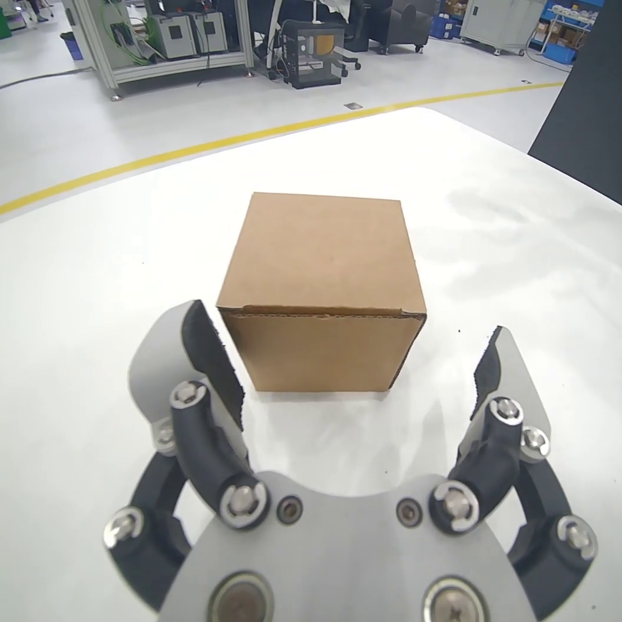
Query: What's the carton at (319, 300)'s width in cm? Number only.
Result: 8.3
Query: Can you tell how far the carton at (319, 300) is from the camera in cm? Number only.
Result: 11.3
